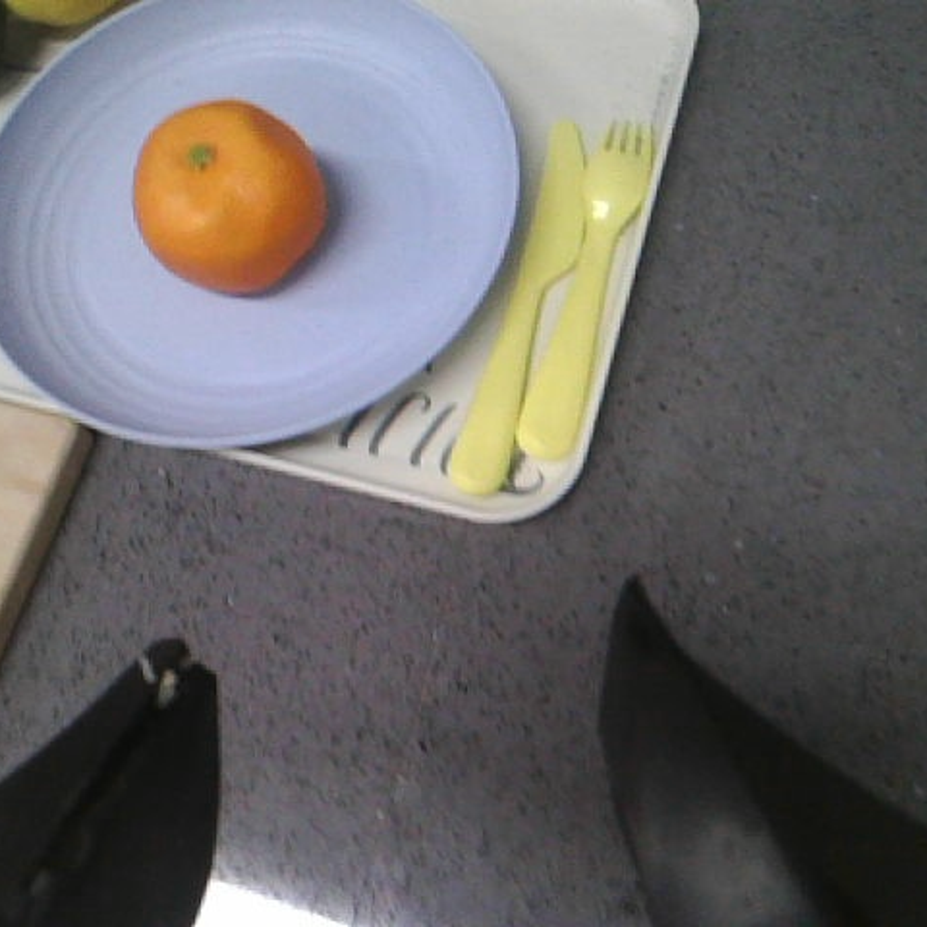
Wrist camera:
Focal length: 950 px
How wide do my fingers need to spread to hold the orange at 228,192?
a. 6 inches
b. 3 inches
b

